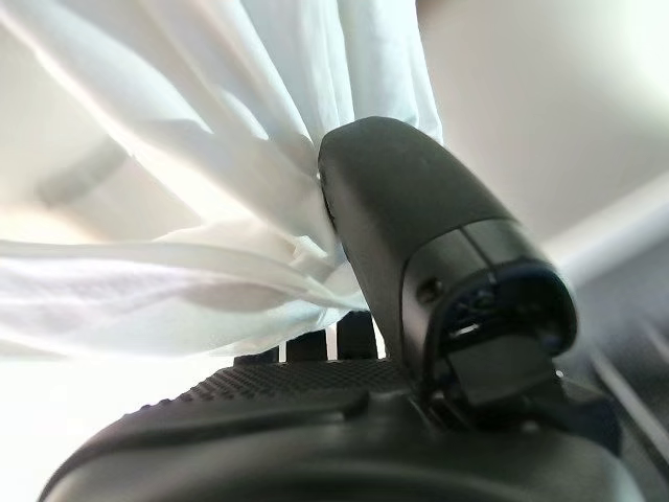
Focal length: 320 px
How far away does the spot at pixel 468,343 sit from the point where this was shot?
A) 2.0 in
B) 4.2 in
A
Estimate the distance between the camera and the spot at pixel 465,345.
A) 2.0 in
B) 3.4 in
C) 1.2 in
A
